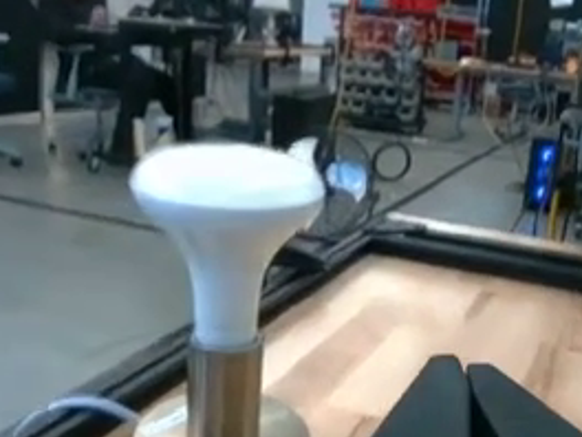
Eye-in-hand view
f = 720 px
Query: i need the depth for point 14,186
Report lengths in m.
Result: Approx. 4.15 m
Query: Point 292,254 is how far from the camera? Report lengths in m.
Result: Approx. 0.67 m
Query: Who's closer to the camera, point 195,12 or point 201,179?
Result: Point 201,179
Query: Please give distance of point 292,254 from point 29,407. Report lengths in m.
Result: Approx. 1.58 m
Query: Which has the larger distance to the camera, point 333,153 or point 437,23?
Result: Point 437,23
Query: How far does point 29,407 lie from the point of view of this shot? Report lengths in m.
Result: Approx. 2.01 m
